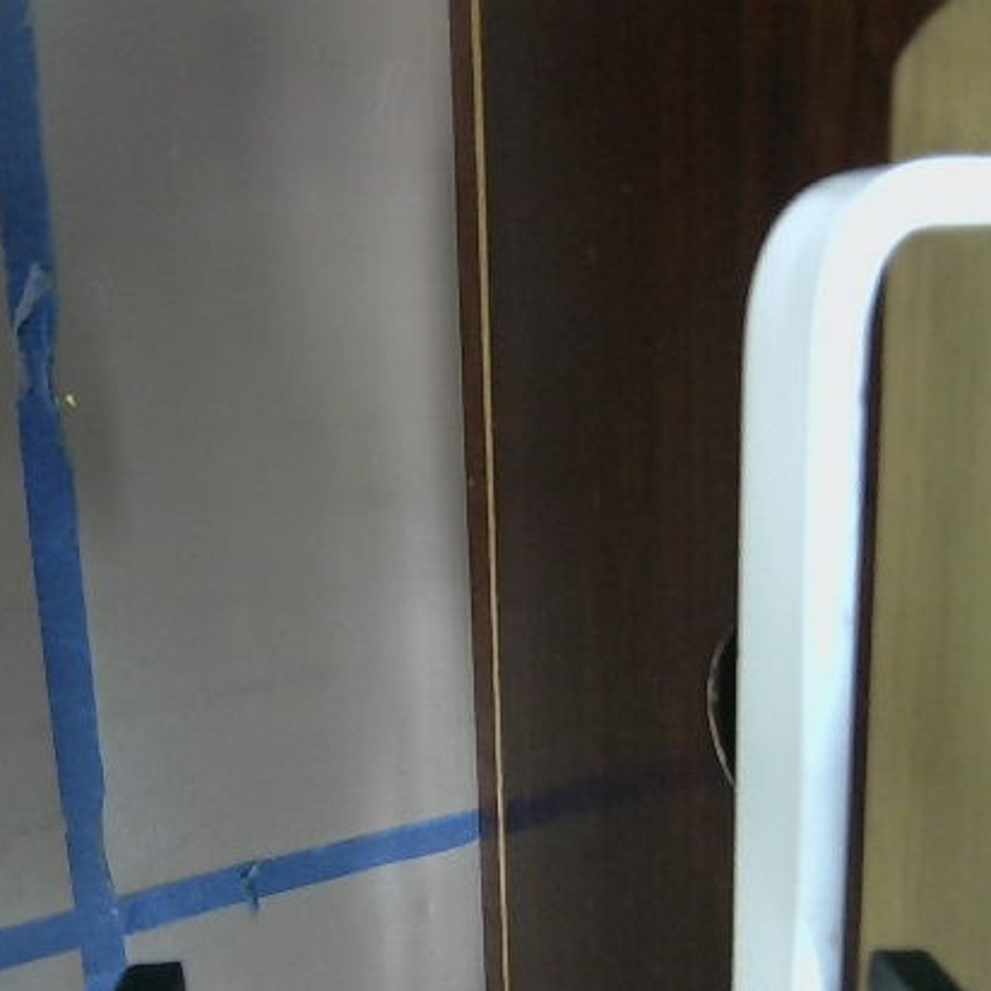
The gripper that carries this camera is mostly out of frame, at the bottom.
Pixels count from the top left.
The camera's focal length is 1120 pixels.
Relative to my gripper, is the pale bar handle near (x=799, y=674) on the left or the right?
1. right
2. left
1
